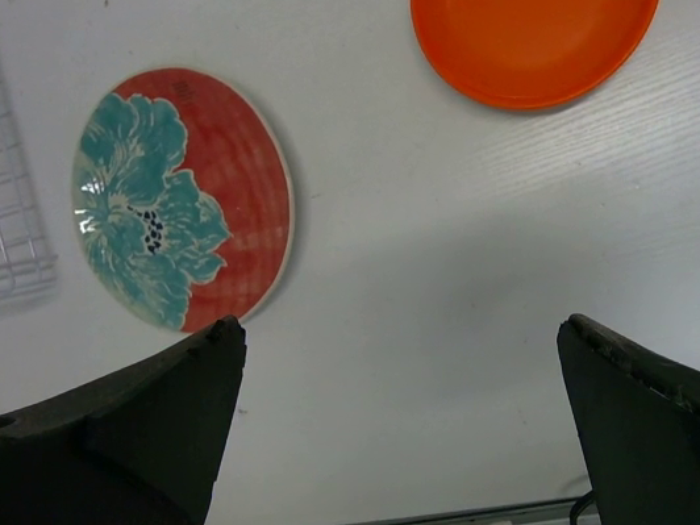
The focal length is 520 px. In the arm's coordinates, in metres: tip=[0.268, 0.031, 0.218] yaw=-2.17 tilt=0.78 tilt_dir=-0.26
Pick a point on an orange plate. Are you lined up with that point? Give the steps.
Orange plate: pixel (529, 13)
Spot straight below the gripper: (503, 240)
Error right in the picture ≈ 0.016 m
Error up in the picture ≈ 0.148 m
Picture right, in the arm's axes = (cos(yaw), sin(yaw)) = (cos(-2.17), sin(-2.17)) = (-0.564, -0.826)
Picture up, in the arm's axes = (-sin(yaw), cos(yaw)) = (0.826, -0.564)
Move = error right * picture right + error up * picture up = 0.016 * (-0.564, -0.826) + 0.148 * (0.826, -0.564) = (0.113, -0.097) m
Goal = tip + move = (0.268, 0.031) + (0.113, -0.097) = (0.381, -0.066) m
Length of the move = sqrt(0.113^2 + (-0.097)^2) = 0.149 m
Lined up (within 0.02 m)? 0.149 >= 0.02, so no
